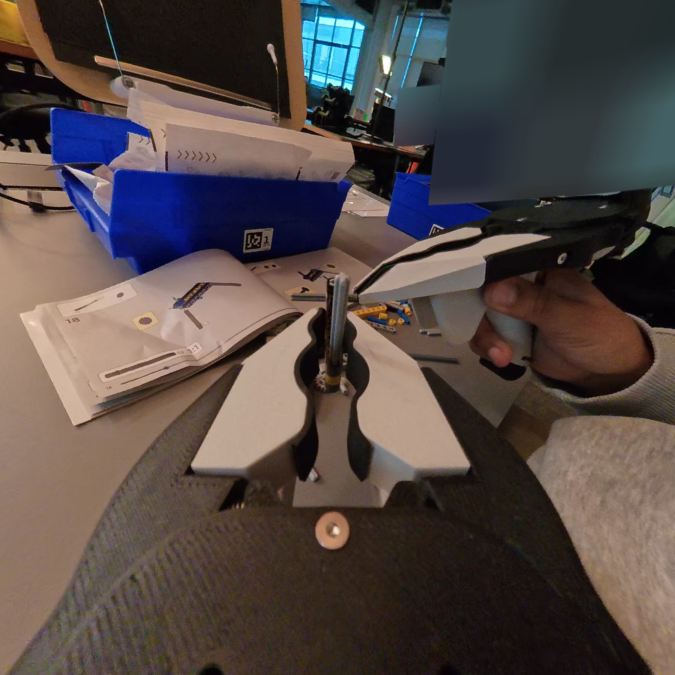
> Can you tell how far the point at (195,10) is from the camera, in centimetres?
35.6 centimetres
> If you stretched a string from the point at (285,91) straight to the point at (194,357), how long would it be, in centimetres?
46.6 centimetres
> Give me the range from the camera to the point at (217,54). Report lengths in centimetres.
38.0 centimetres
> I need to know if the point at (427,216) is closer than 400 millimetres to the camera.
No
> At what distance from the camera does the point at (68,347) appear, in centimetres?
20.2 centimetres
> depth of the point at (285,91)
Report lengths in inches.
17.7 inches
